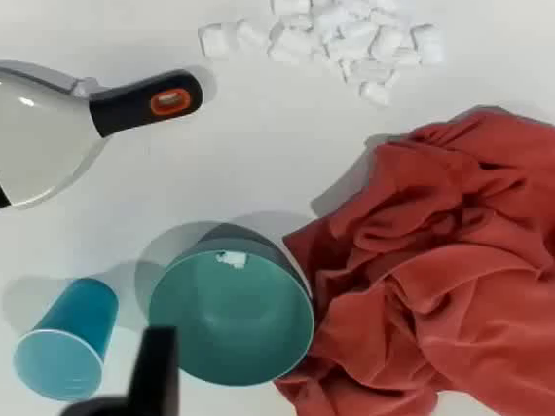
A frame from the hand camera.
[request] If every pixel's x were replaced by width minus x, which side would the crumpled red cloth at (471, 261) land on, left or right?
[reply] Left
[request] If this photo were flipped left to right, which half would the blue cup appear in, right or left?
[reply] Right
[request] Turning the picture 90 degrees anticlockwise into portrait, which half would hold the crumpled red cloth at (471, 261), the top or bottom?
[reply] Top
[request] If only the right half of the picture were kept, would the blue cup be cropped out?
[reply] Yes
